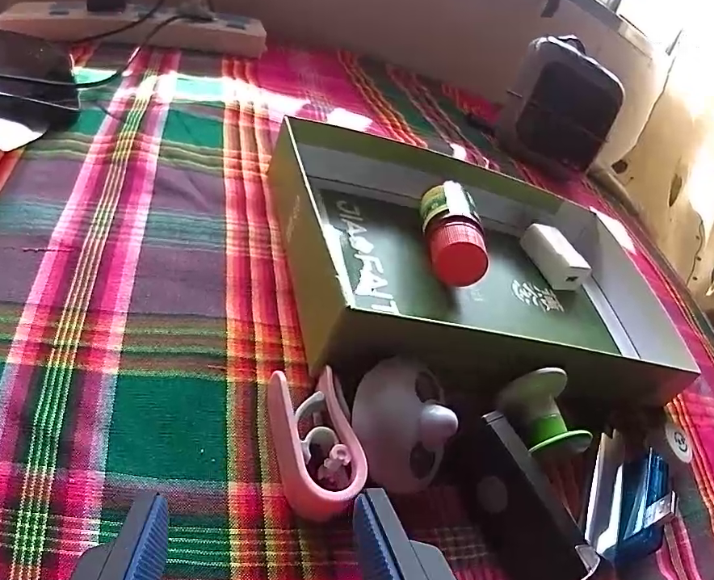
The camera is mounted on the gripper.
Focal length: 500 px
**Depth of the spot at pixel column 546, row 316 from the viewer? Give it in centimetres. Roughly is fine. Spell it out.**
Twenty-seven centimetres.

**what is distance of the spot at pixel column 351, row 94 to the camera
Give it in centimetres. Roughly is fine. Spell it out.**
Forty-three centimetres.

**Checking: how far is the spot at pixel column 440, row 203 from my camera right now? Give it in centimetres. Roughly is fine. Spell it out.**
Twenty-five centimetres.

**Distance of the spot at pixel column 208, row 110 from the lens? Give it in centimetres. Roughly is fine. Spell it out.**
Thirty centimetres.

